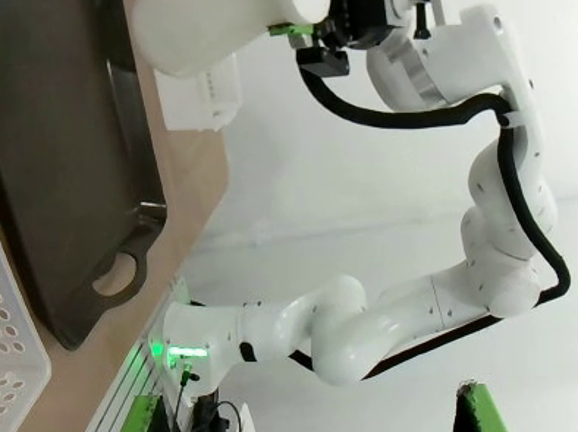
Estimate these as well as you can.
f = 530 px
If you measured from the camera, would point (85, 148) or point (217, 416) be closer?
point (85, 148)
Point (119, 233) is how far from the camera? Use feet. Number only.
1.9
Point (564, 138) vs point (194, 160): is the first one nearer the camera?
no
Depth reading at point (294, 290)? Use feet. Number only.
6.3
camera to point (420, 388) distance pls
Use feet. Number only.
6.6
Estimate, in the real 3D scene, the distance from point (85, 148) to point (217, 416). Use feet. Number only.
2.9
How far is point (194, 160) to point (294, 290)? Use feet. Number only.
3.7
